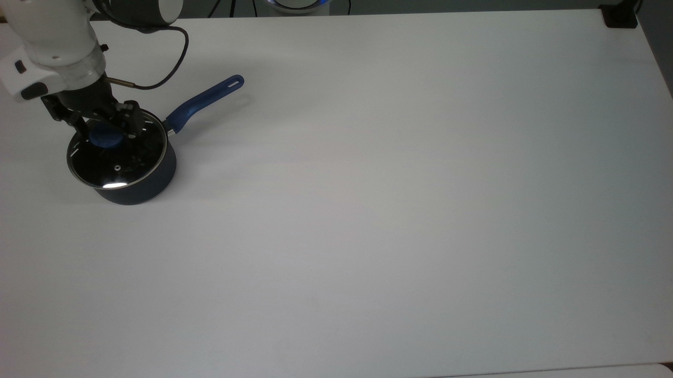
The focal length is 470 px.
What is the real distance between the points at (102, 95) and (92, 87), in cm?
2.6
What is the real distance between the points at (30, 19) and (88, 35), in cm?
8.0
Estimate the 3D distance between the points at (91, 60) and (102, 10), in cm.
6.7
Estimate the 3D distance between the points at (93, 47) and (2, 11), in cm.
10.6
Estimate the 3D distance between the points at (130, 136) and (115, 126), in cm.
4.0
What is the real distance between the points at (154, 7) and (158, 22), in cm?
2.4
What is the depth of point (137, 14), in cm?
57.9
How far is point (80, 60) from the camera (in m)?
0.605
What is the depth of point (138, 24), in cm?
59.2
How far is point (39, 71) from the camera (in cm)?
60.1
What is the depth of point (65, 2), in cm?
53.9
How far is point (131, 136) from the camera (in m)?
0.782
